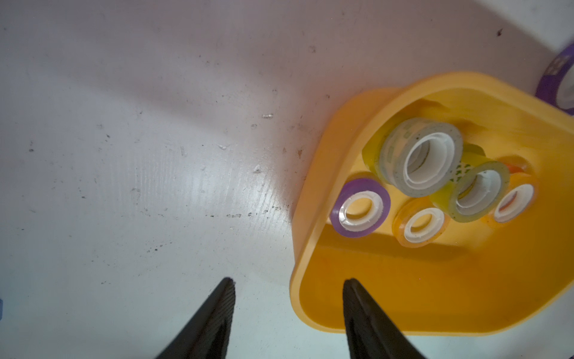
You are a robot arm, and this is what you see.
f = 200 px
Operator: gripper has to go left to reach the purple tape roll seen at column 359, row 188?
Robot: no
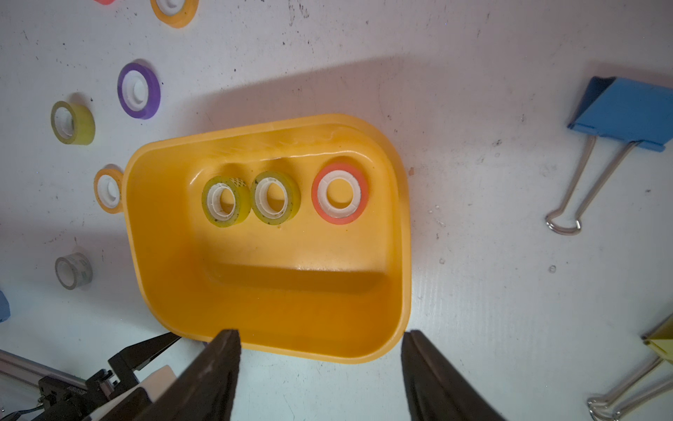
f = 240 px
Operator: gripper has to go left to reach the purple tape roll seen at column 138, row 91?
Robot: yes
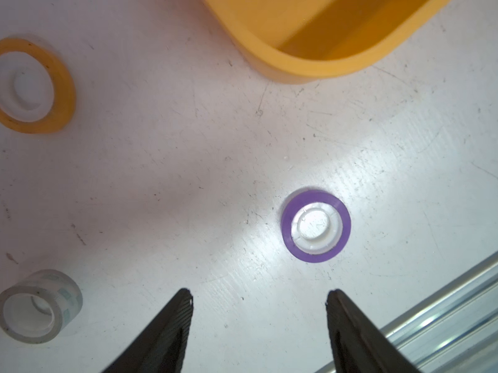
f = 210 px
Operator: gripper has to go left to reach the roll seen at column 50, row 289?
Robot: yes
